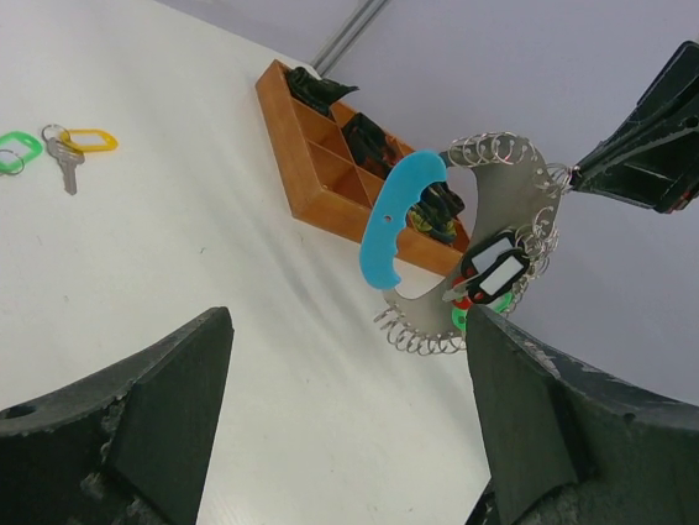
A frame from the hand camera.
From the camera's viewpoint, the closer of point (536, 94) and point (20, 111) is point (20, 111).
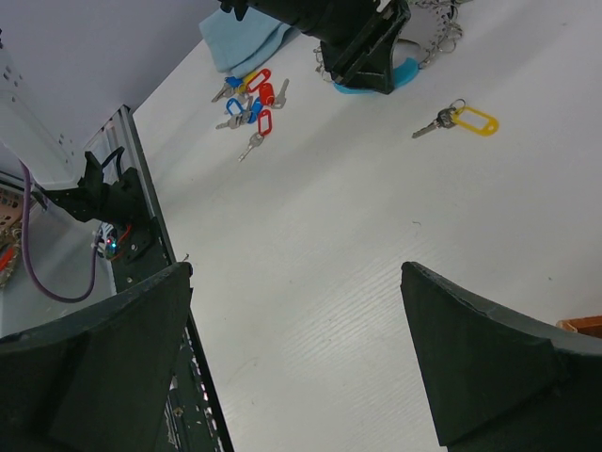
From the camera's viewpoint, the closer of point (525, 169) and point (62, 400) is point (62, 400).
